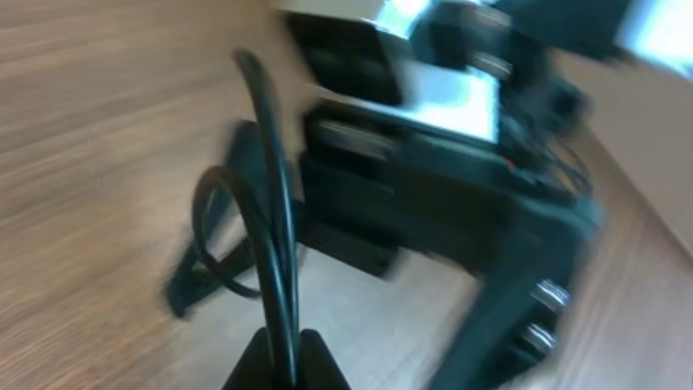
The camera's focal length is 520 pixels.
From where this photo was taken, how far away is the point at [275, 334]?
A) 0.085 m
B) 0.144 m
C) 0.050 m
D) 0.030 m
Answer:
A
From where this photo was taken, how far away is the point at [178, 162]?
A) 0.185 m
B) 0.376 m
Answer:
B
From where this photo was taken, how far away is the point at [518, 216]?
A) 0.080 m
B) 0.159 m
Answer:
B
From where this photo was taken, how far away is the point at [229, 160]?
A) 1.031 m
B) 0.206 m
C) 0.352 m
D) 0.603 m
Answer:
B
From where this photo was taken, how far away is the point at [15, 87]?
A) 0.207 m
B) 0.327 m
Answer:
B
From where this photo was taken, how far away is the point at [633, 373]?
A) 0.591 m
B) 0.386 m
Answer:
A
